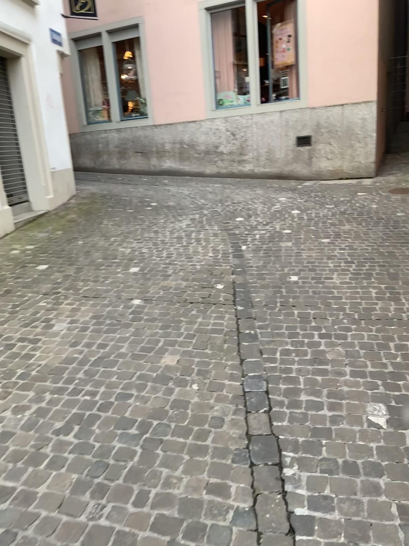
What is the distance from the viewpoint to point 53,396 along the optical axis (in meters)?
2.51

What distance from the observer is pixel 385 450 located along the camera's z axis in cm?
197

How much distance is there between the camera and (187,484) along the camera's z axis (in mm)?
1899

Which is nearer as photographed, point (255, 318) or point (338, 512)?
point (338, 512)

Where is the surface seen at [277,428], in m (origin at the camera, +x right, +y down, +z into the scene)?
(0.35, 0.78, 2.19)

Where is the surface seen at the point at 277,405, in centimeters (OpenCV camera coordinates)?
(38, 72, 236)

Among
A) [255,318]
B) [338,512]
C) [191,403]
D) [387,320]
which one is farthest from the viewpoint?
[255,318]

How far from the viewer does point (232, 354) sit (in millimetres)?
2865

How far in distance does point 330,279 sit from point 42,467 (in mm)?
2663

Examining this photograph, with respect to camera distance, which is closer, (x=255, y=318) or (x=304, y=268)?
(x=255, y=318)

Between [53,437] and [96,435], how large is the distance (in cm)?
21

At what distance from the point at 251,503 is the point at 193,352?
3.95 feet

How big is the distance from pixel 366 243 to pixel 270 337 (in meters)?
2.08

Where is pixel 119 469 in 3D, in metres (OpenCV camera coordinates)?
(-0.37, 0.88, 1.99)

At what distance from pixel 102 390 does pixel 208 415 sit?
645 millimetres

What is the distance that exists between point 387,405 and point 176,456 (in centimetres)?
105

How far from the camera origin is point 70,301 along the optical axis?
12.5ft

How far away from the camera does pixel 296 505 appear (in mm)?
1775

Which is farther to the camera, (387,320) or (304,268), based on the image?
(304,268)

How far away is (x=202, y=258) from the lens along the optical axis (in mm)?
4648

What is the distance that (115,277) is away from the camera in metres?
4.28

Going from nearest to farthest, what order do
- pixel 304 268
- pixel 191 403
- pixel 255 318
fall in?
pixel 191 403, pixel 255 318, pixel 304 268

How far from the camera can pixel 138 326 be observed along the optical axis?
129 inches
